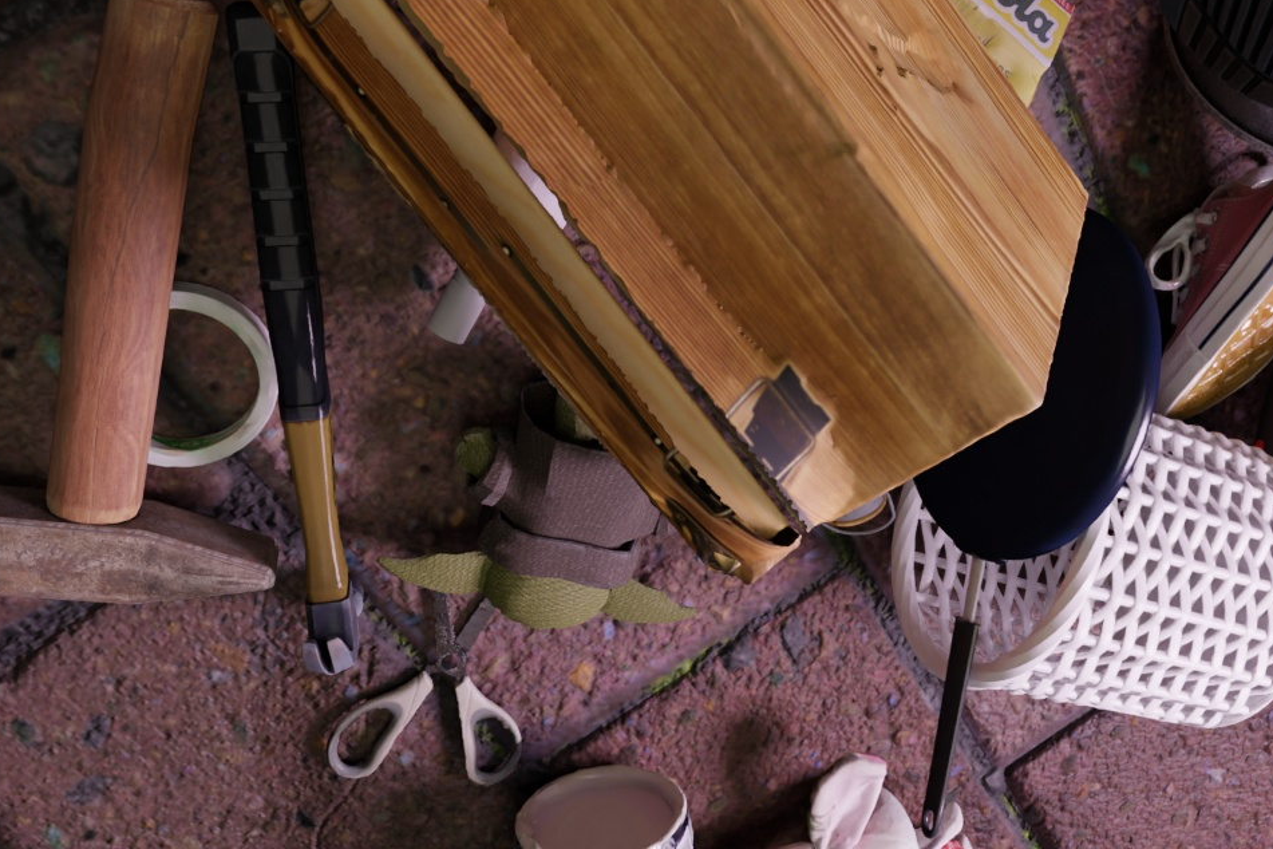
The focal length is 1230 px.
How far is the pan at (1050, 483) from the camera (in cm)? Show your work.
Edges: (1094, 211), (924, 831)
True size parallel to the image plane ≈ 35.2 cm
Size in the image = √((1094 - 924)² + (831 - 211)²) = 643 px
Distance from the camera = focal length · true size / size in the image = 1230 · 35.2 / 643 = 67.3 cm
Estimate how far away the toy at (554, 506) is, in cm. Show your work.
Edges: (475, 431), (647, 623)
True size parallel to the image plane ≈ 14.3 cm
Size in the image = √((647 - 475)² + (623 - 431)²) = 258 px
Distance from the camera = focal length · true size / size in the image = 1230 · 14.3 / 258 = 68.2 cm
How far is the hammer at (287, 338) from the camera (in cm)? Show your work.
Edges: (253, 8), (338, 672)
True size parallel to the image plane ≈ 32.6 cm
Size in the image = √((338 - 253)² + (672 - 8)²) = 669 px
Distance from the camera = focal length · true size / size in the image = 1230 · 32.6 / 669 = 59.9 cm
